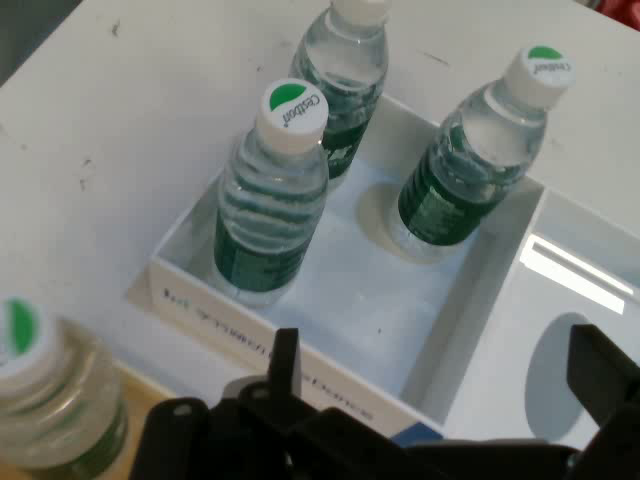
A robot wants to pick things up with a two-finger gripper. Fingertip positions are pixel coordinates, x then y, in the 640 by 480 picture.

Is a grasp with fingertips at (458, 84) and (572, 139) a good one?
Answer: Yes

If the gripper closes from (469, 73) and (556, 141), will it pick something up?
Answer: Yes

